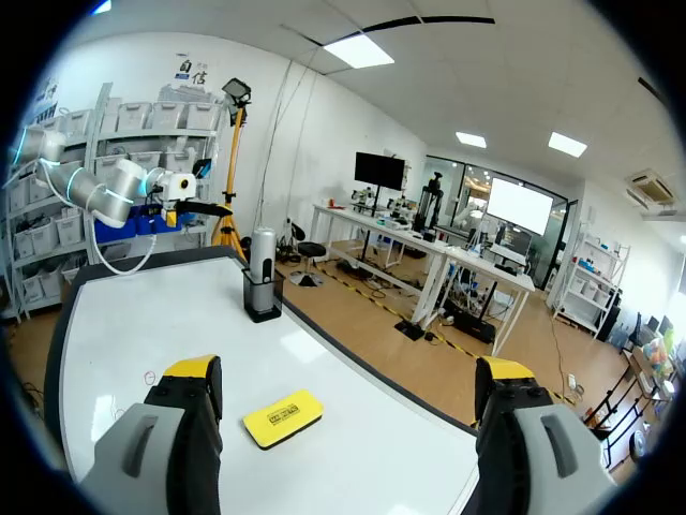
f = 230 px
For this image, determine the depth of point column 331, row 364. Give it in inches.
15.1
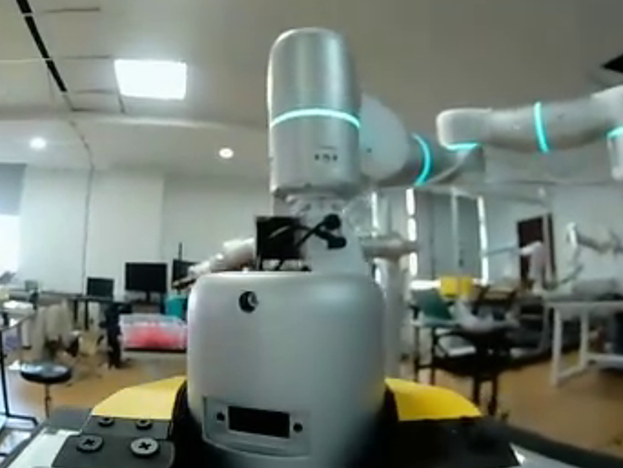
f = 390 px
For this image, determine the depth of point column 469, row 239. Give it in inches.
194.1
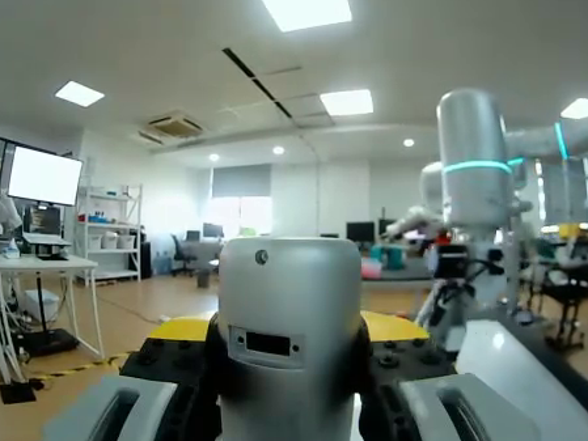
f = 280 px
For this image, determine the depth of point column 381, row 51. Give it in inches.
84.3
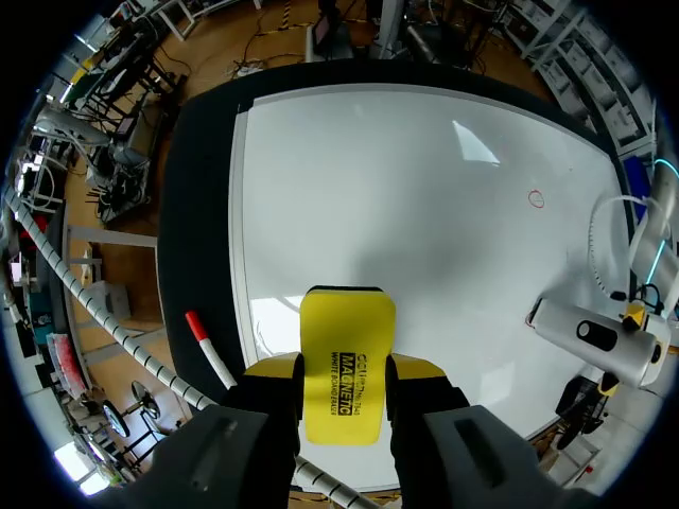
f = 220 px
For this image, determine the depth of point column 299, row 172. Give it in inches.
8.6
